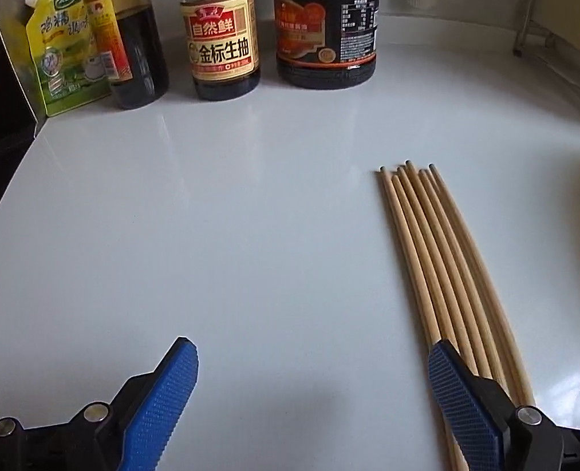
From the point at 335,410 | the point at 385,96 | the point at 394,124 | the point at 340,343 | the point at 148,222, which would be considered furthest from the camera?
the point at 385,96

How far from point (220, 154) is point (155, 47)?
159 millimetres

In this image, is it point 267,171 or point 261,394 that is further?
point 267,171

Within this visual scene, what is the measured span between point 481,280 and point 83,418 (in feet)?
0.617

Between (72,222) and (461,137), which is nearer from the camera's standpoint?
(72,222)

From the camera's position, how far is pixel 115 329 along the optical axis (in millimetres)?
168

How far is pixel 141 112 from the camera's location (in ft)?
1.029

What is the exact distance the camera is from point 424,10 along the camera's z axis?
0.367 m

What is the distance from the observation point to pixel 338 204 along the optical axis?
0.703ft

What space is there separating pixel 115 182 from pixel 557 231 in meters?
0.325

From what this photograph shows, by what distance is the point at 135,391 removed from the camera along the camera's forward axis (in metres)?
0.083

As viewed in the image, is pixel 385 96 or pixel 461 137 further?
pixel 385 96

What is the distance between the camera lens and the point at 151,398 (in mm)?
81

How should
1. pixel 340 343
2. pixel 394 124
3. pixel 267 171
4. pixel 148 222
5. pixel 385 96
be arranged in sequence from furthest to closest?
1. pixel 385 96
2. pixel 394 124
3. pixel 267 171
4. pixel 148 222
5. pixel 340 343

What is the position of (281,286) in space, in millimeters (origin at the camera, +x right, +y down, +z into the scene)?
(-4, 26, 179)

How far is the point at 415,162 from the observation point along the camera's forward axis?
236 mm

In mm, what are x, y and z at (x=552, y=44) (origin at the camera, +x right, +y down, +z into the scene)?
(405, -310, 377)

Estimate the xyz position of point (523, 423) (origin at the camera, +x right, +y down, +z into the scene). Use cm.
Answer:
(5.5, 4.4, 6.1)

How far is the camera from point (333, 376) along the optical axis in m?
0.147

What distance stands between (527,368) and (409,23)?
0.419 metres

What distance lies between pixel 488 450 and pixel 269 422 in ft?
0.320

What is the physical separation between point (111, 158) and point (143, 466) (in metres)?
0.261

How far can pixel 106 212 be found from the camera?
22.5 centimetres
